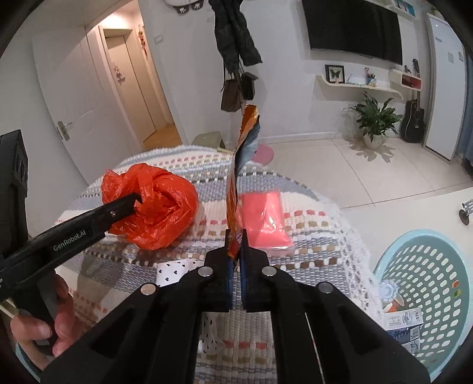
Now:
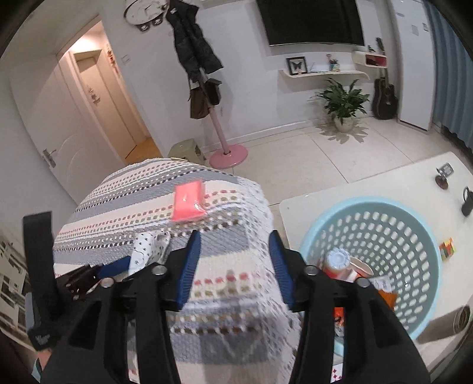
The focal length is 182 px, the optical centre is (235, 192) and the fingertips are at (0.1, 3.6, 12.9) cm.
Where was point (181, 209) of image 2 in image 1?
[254, 230]
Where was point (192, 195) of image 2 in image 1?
[269, 211]
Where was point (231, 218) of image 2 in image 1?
[327, 255]
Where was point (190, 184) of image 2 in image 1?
[266, 193]
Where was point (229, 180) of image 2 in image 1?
[309, 195]
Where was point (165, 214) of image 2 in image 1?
[217, 232]
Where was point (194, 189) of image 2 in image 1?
[272, 202]
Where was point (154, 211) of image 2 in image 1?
[199, 224]
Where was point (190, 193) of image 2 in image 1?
[267, 208]
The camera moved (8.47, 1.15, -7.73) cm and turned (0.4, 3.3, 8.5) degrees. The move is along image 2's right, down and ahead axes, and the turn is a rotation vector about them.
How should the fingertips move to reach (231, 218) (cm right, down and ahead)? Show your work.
In image 1: (327, 255)
Lens distortion: too large to triangulate
Estimated depth ≈ 22.0 cm
Right of the camera ≈ -0.5 cm
Down from the camera ≈ 3.3 cm
Offset = (right, down, depth) - fingertips = (-0.5, 3.3, 22.0) - (0.1, 3.6, 12.9) = (-0.6, -0.3, 9.1) cm
Between the fingers? no
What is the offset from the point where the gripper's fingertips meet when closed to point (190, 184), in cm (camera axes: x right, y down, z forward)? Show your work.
In image 1: (266, 193)
Lens distortion: small
With the camera's turn undone = (266, 193) rotated by (-0.4, -3.3, -8.5) degrees = (255, 190)
Disparity in x = 255 - 190 = 65 px
Pixels from centre = 255 - 235 = 20 px
Depth = (focal length · move right - pixels from centre · move ahead) / disparity = (182 · 8.47 - 20 · (-7.73)) / 65 = (1541.54 - (-154.6)) / 65 = 1696.14 / 65 = 26.1 cm
Right of the camera = (x - centre x) · depth / focal length = (190 - 235) · 26.1 / 182 = -6.5 cm
Down from the camera = (y - centre y) · depth / focal length = (184 - 192) · 26.1 / 182 = -1.1 cm
Offset = (right, down, depth) - fingertips = (-6.5, -1.1, 26.1) - (0.1, 3.6, 12.9) = (-6.6, -4.7, 13.2) cm
Between the fingers? no
